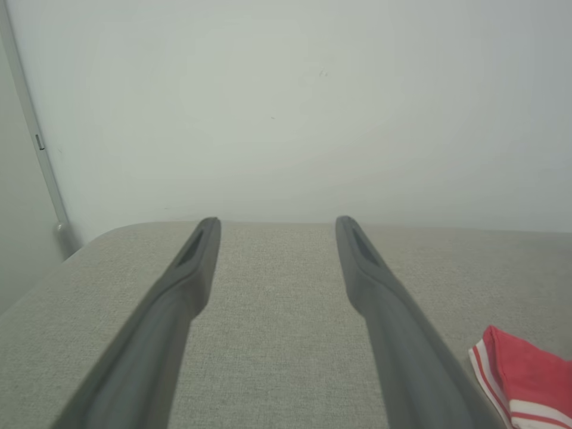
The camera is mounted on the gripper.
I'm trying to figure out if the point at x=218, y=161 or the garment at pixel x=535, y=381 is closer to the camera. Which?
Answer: garment at pixel x=535, y=381
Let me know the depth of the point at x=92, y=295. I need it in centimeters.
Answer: 35.0
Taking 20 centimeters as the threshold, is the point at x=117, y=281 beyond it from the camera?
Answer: Yes.
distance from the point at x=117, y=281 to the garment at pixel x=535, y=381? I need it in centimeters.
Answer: 43.8
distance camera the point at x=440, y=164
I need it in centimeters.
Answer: 66.5
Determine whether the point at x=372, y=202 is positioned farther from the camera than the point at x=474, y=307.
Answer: Yes.
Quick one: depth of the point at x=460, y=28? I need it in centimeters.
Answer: 55.0
